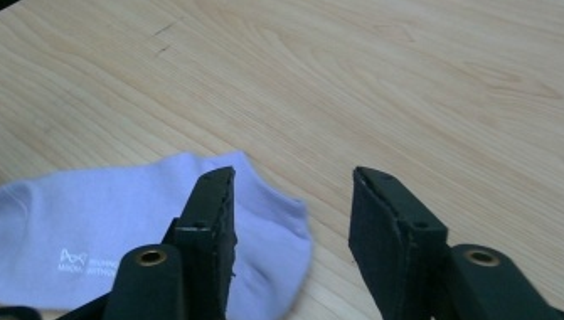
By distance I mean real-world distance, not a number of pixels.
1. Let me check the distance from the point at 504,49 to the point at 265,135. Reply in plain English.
Straight-line distance, the point at 504,49 to the point at 265,135: 7.2 inches.
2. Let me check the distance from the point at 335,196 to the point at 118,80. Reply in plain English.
Straight-line distance, the point at 335,196 to the point at 118,80: 6.9 inches.
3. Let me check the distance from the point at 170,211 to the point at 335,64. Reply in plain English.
Straight-line distance, the point at 170,211 to the point at 335,64: 6.0 inches.
